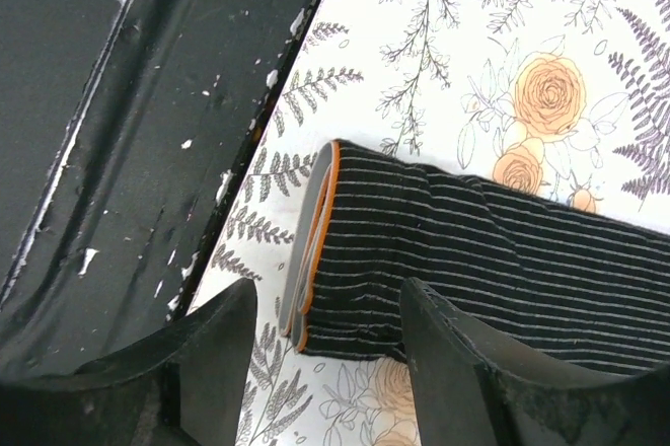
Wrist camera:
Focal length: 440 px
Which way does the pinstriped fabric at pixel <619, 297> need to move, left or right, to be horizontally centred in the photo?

Left

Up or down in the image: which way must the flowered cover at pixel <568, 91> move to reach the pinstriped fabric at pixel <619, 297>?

Down

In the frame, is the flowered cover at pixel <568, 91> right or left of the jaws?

Right

